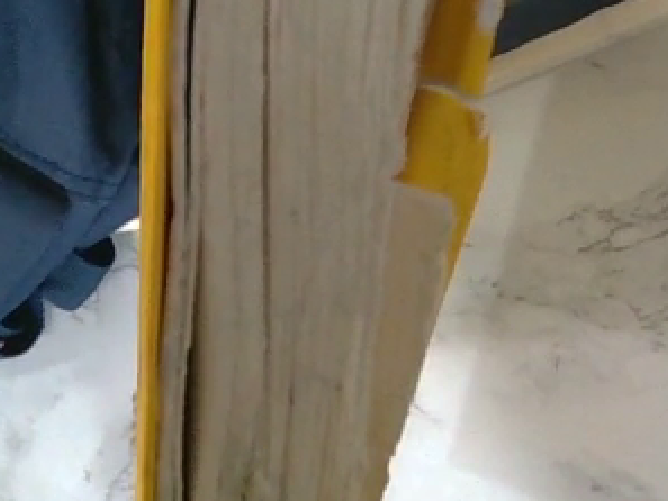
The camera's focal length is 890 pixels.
Q: Which lies at a shorter distance from the camera: the point at <646, 246> or the point at <360, 261>?
A: the point at <360, 261>
Q: Which is the more faraway one, the point at <41, 331> or the point at <421, 237>?
A: The point at <41, 331>, it's more distant.
Q: Compute the norm of the vector from the yellow book at <295, 210> to the point at <421, 237>.
A: Around 0.010 m.
Q: How much depth separates the yellow book at <295, 210> from the point at <513, 450>?
A: 0.166 m.
Q: What's the range from the camera to the point at <334, 183>?
A: It's roughly 0.060 m from the lens.
Q: At what distance from the camera does the point at <163, 378> appear?
A: The camera is 0.060 m from the point at <163, 378>.
Q: How far apart, point to point, are the point at <41, 331> and the point at <646, 246>?
A: Around 0.217 m.
Q: Using depth, how far is the point at <513, 450> from the point at <334, 183>?
A: approx 0.179 m
